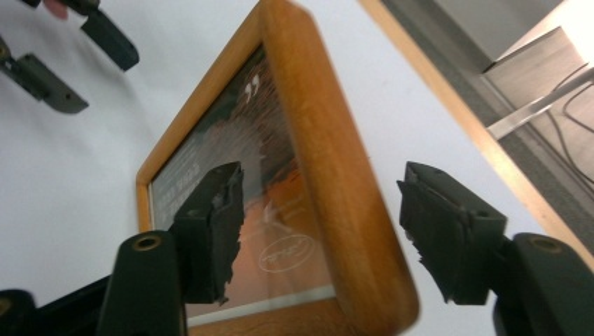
The depth of the spot at pixel x=294, y=67 is 10.5 centimetres.
The depth of the spot at pixel x=62, y=157 is 21.9 centimetres.
The depth of the spot at pixel x=441, y=86 is 38.2 centimetres.
